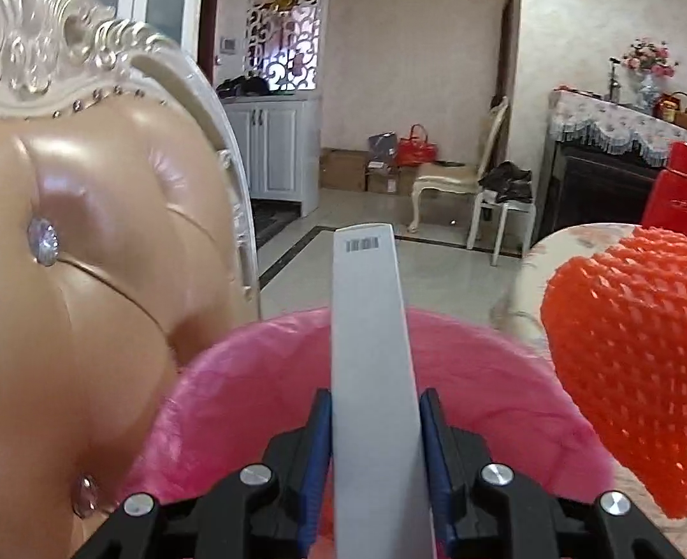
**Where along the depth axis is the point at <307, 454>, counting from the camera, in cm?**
8.5 cm

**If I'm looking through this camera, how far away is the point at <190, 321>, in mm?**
268 mm

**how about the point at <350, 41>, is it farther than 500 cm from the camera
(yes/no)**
no

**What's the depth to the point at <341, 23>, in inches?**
139.1 in

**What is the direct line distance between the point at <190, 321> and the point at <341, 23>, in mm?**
4263 mm

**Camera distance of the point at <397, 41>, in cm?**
347.3 cm

